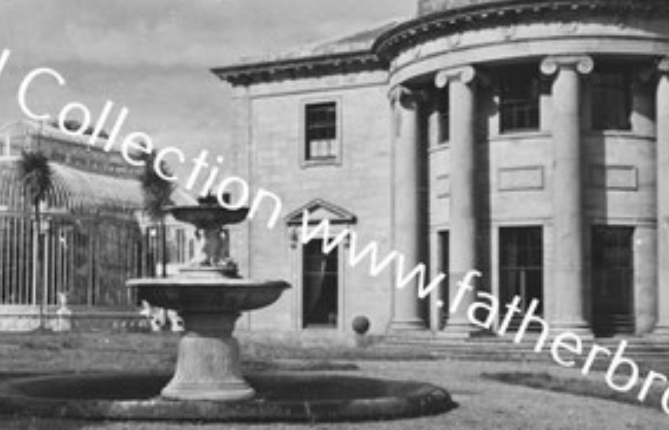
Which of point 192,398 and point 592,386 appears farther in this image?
point 592,386

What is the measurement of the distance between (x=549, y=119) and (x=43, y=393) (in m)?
17.5

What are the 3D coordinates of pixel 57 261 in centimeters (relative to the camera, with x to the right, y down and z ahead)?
(-937, 156, 3166)

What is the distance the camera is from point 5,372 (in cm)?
1428

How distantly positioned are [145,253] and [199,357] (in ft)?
84.5

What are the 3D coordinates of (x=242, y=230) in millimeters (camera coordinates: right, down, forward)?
(-2986, 495, 30536)

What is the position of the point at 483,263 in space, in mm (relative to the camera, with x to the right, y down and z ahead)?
(3898, 1272, 25368)

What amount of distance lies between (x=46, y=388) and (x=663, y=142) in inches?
715

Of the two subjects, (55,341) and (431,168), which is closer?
(55,341)

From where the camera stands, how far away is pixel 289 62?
97.2ft

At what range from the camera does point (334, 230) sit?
29073 mm

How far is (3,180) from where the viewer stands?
33.3 m

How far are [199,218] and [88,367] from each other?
18.9ft

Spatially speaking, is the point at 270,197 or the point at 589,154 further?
the point at 270,197

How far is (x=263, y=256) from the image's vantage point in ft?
98.8

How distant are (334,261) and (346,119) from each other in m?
4.40

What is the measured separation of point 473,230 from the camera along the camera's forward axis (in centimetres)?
2478

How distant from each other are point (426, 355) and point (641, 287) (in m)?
6.14

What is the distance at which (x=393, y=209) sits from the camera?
28098 millimetres

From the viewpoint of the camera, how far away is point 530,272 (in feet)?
81.9

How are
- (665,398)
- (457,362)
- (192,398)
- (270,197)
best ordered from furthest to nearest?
(270,197) > (457,362) > (665,398) > (192,398)

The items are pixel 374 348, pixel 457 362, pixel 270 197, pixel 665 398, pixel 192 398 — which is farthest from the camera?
pixel 270 197

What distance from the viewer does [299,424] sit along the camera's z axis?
933 cm
